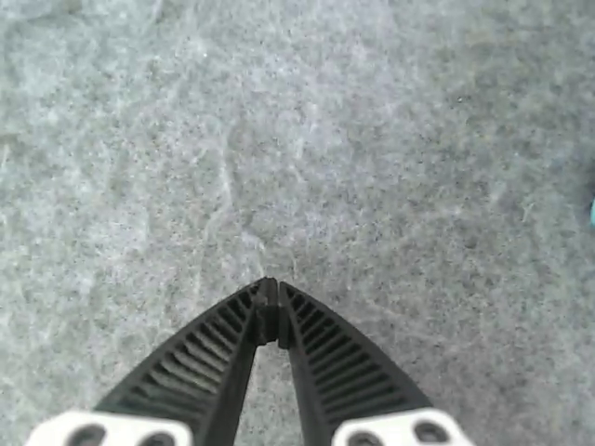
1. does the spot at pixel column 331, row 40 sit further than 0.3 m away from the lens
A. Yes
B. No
B
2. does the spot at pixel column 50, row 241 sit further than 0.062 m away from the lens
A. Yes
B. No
A
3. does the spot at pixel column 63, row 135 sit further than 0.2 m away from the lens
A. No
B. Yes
A
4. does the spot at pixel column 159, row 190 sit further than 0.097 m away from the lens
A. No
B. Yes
B
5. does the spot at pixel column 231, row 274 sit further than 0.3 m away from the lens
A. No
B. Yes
A
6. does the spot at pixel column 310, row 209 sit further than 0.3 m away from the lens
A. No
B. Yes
A
